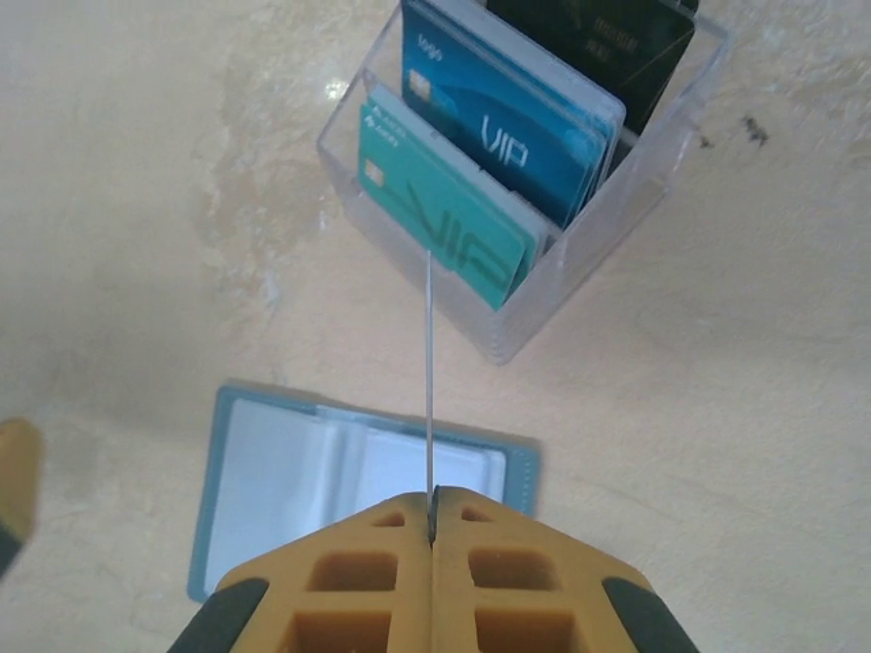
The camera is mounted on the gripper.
remaining end effector advance to the blue card at (511,114)?
11.2 centimetres
How far is it, along the gripper's heading, from the fingertips to the black card at (599,41)?
10.6 centimetres
What is the lateral distance, with direction, from the gripper tips to the black card at (599,41)?
right 4.6 centimetres
How big is the sideways gap from the hand to the blue card at (511,114), and which way?
right 2.3 centimetres
fingers -> the teal card at (442,204): lateral, vertical, depth?
right 0.2 centimetres, then up 2.4 centimetres, then forward 12.1 centimetres
